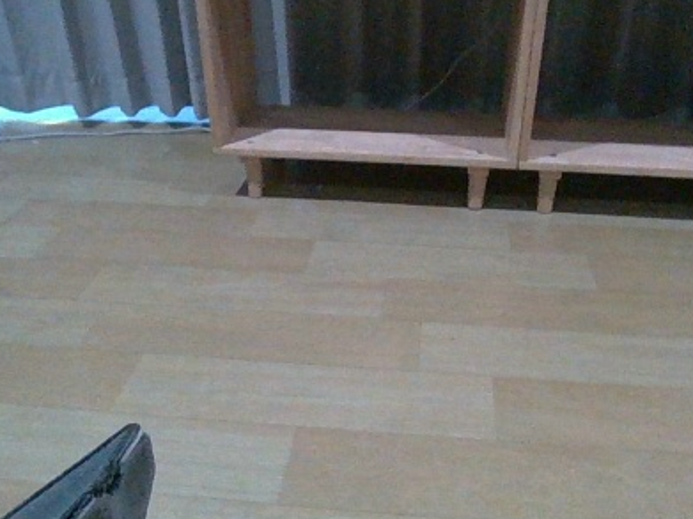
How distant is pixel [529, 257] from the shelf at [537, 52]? 37.6 centimetres
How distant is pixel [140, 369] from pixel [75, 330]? 15.2 centimetres
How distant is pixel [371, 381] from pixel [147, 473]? 84.5 centimetres
